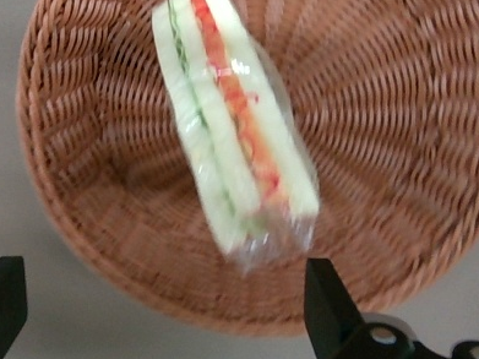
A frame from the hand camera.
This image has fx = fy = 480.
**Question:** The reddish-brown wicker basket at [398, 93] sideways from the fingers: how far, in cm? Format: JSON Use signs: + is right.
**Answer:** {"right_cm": 13.7}

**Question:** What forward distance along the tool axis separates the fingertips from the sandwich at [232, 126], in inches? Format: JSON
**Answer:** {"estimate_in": 2.8}

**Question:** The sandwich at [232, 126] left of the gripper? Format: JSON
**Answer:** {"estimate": false}

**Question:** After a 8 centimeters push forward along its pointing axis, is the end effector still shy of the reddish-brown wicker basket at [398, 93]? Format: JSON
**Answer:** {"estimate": true}

